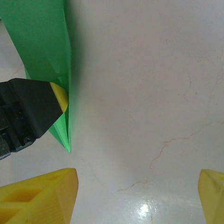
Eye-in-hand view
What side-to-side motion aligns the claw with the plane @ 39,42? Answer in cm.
11.9 cm left to line up with the plane @ 39,42.
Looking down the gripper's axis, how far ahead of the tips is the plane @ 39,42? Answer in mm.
The plane @ 39,42: 161 mm.
